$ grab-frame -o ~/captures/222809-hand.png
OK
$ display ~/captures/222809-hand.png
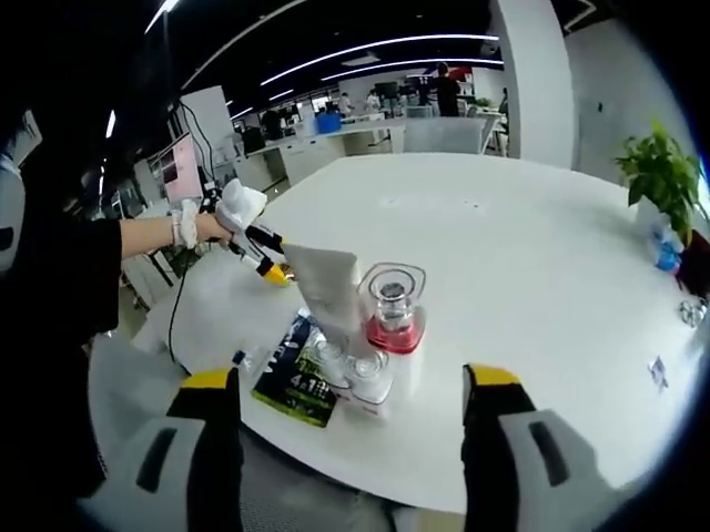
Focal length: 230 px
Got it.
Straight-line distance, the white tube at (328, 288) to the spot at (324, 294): 0.3 inches.
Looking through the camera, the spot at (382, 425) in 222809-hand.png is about 7.9 inches away.
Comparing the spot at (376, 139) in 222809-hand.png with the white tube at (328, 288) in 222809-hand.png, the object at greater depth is the spot at (376, 139) in 222809-hand.png.
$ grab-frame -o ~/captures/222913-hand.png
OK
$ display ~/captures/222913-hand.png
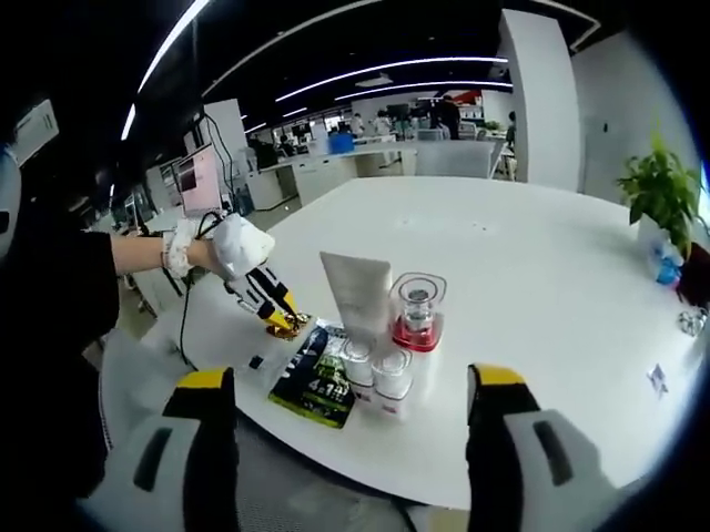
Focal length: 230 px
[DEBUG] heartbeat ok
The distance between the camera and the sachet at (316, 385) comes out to 10.7 inches.
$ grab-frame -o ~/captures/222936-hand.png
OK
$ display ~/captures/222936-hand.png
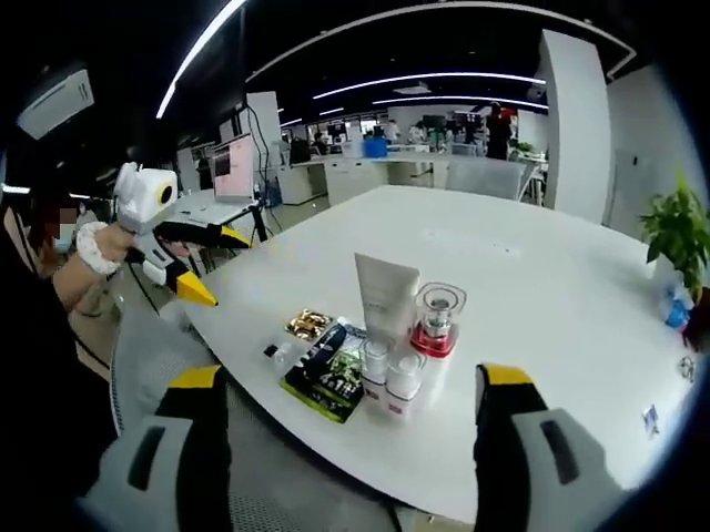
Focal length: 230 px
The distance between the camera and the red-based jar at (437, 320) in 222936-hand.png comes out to 6.6 inches.
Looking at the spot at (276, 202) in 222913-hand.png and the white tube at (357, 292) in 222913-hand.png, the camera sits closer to the white tube at (357, 292) in 222913-hand.png.
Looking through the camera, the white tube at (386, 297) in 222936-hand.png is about 7.5 inches away.
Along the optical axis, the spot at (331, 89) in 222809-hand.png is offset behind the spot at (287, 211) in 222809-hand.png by 137.8 inches.
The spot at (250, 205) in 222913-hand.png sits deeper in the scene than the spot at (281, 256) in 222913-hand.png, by 124.0 inches.
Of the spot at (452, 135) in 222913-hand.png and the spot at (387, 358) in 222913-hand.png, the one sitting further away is the spot at (452, 135) in 222913-hand.png.
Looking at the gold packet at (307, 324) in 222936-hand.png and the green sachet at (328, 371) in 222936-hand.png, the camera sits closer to the green sachet.
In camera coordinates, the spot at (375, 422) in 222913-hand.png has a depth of 8.6 inches.
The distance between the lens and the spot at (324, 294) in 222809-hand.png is 6.2 inches.
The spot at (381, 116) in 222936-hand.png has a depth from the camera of 186.6 inches.
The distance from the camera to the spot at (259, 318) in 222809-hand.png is 14.3 inches.
